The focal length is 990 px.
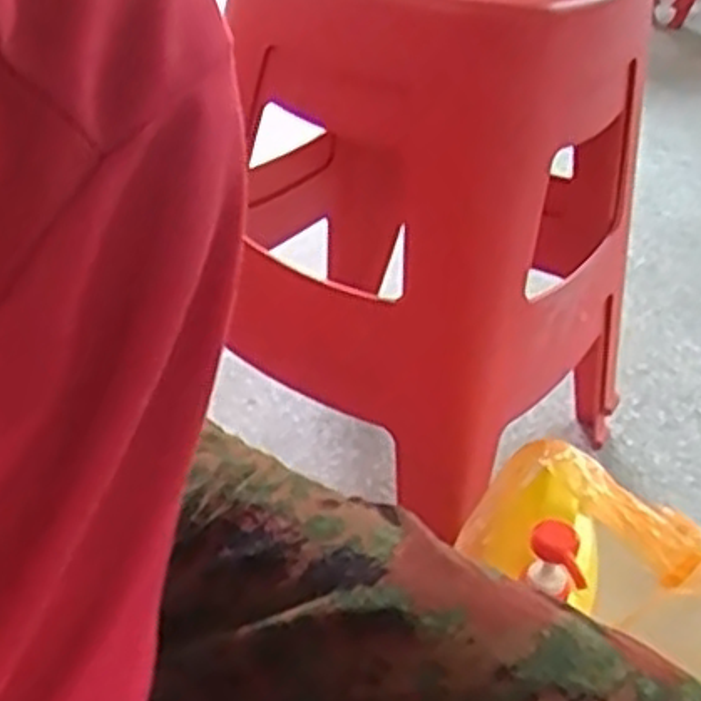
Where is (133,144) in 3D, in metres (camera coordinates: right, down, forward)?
(-0.042, -0.039, 0.187)

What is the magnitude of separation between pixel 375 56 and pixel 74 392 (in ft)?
2.116

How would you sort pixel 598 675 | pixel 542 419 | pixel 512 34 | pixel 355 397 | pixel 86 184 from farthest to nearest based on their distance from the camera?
pixel 542 419 → pixel 355 397 → pixel 512 34 → pixel 598 675 → pixel 86 184

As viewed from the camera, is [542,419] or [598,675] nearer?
[598,675]

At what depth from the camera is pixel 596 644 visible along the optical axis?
13.38 inches

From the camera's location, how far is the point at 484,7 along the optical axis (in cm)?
75.8

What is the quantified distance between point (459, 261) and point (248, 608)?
16.47 inches

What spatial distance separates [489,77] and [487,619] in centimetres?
49.2

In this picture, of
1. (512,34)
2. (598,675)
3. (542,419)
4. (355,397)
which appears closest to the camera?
(598,675)

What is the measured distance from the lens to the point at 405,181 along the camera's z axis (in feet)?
2.515

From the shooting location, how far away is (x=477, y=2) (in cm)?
76.1

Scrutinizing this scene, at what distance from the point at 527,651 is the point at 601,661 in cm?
2.4

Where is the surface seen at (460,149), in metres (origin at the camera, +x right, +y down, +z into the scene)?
(0.083, -0.151, 0.742)

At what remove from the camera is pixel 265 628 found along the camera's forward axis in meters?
0.366

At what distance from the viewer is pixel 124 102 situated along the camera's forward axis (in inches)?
7.31

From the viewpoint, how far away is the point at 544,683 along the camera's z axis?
1.069 feet

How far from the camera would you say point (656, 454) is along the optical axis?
3.502 feet

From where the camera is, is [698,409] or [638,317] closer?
[698,409]

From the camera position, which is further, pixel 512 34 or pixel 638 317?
pixel 638 317

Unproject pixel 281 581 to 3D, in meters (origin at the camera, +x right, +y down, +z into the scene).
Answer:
(-0.026, 0.087, 0.376)

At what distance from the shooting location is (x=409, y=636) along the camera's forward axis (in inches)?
13.56

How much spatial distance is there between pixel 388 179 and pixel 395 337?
0.406ft
